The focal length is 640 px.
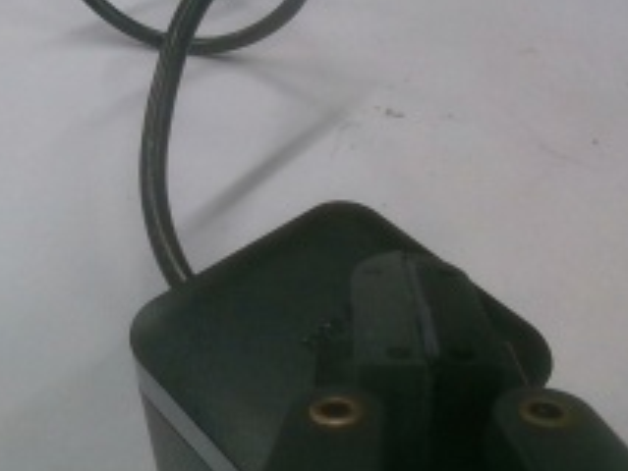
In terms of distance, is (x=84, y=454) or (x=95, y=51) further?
(x=95, y=51)

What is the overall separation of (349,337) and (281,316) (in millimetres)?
26

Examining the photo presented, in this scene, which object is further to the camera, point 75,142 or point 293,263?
point 75,142

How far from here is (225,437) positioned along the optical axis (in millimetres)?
97

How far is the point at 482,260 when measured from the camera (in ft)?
0.694

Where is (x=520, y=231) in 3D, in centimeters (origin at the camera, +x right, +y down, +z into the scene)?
(7.3, -0.1, 22.5)

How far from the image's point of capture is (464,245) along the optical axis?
8.52 inches

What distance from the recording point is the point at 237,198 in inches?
8.78

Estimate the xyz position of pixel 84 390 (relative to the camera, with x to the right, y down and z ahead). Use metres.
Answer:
(-0.059, 0.040, 0.165)

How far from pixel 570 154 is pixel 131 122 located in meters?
0.176

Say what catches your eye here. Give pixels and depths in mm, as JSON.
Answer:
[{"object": "block", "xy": [263, 328], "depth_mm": 112}]

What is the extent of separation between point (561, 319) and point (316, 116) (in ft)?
0.414

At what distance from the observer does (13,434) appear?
0.155 meters

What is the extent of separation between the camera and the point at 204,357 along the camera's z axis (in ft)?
0.349

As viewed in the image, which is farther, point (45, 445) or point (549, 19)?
point (549, 19)

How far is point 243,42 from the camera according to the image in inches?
11.07

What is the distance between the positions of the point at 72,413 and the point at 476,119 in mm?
197

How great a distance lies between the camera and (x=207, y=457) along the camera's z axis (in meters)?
0.103
